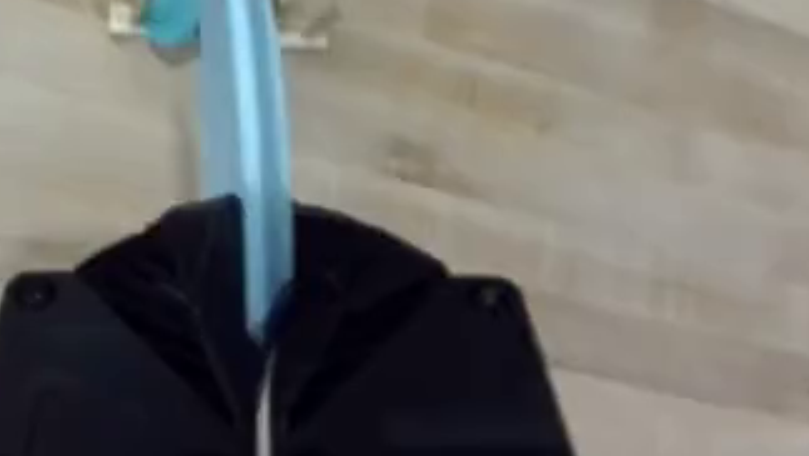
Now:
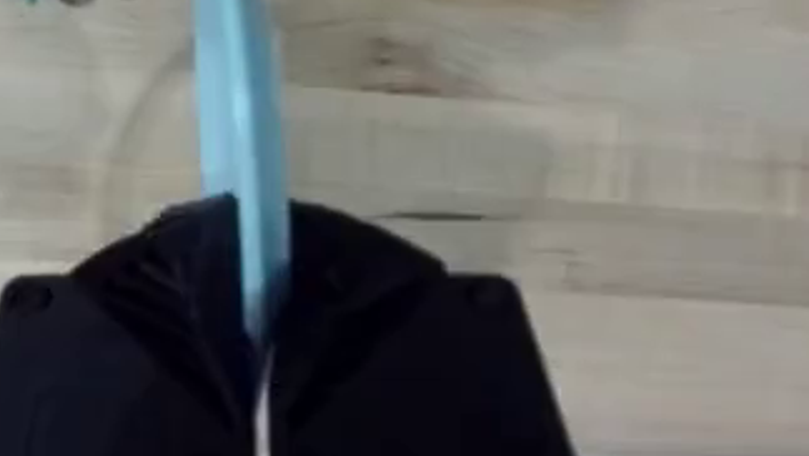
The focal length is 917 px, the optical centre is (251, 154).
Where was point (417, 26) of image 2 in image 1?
[423, 132]
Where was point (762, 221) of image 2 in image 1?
[652, 324]
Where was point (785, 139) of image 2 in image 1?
[668, 263]
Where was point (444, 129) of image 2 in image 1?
[436, 215]
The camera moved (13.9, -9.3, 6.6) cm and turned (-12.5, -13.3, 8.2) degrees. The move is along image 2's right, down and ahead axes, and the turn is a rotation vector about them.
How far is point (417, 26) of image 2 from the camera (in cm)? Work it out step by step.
Match in image 1: (423, 132)
Lens distortion: small
Without the rotation = (423, 132) rotated by (12.5, 13.3, -8.2) degrees = (647, -126)
Shift in x = 647 - 417 = 230 px
Pixels from centre = 647 - 251 = 396 px
Depth = (focal length * move right - pixels from centre * move ahead) / shift = (917 * 13.9 - 396 * 6.6) / 230 = (12746.3 - 2613.6) / 230 = 10132.7 / 230 = 44.1 cm
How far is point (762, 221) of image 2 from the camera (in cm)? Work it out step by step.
Match in image 1: (652, 324)
Lens distortion: small
Without the rotation = (652, 324) rotated by (12.5, 13.3, -8.2) degrees = (943, 48)
Shift in x = 943 - 762 = 181 px
Pixels from centre = 943 - 251 = 692 px
Depth = (focal length * move right - pixels from centre * move ahead) / shift = (917 * 13.9 - 692 * 6.6) / 181 = (12746.3 - 4567.2) / 181 = 8179.1 / 181 = 45.2 cm
